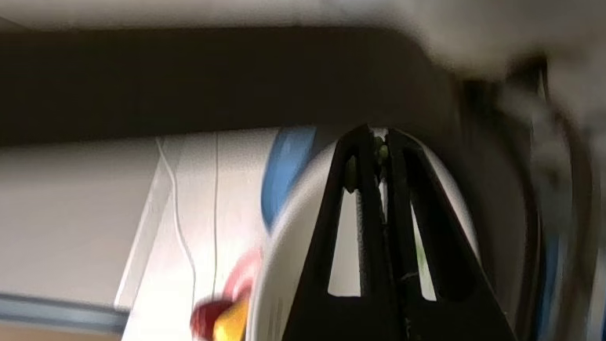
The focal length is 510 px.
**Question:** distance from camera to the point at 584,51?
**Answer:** Its depth is about 407 millimeters.

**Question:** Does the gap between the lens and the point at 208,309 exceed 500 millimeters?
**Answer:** yes

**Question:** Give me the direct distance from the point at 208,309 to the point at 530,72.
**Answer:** That's roughly 542 millimeters.

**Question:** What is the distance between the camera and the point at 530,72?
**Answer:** The camera is 453 millimeters from the point at 530,72.

